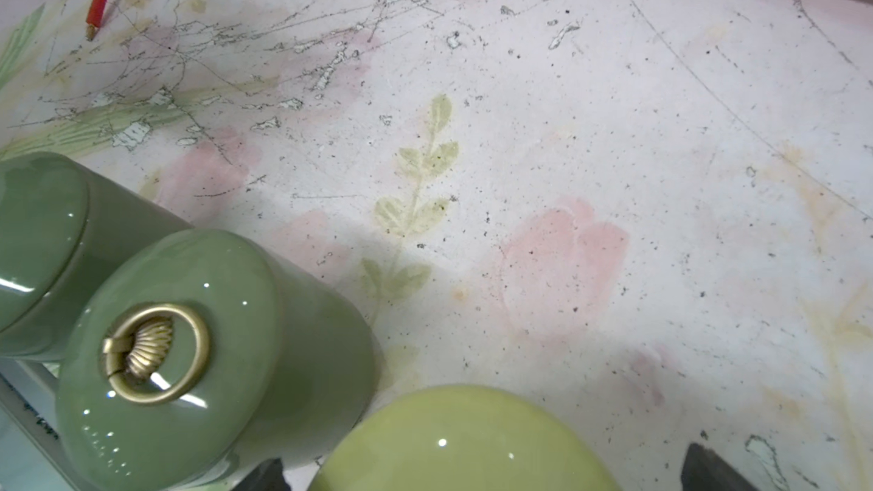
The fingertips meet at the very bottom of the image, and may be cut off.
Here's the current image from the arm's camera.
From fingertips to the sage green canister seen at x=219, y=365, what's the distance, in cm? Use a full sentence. The gap between the jaw tips and the sage green canister seen at x=219, y=365 is about 7.7 centimeters.
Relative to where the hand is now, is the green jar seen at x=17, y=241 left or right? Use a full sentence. Relative to the gripper, the green jar seen at x=17, y=241 is on the left.
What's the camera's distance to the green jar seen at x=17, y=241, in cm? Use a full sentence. The green jar seen at x=17, y=241 lies at roughly 14.7 centimeters from the camera.
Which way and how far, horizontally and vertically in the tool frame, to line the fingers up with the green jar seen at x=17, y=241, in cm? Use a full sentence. To line the gripper up with the green jar seen at x=17, y=241 in its own frame, it should move 17.0 centimeters to the left and 2.3 centimeters up.
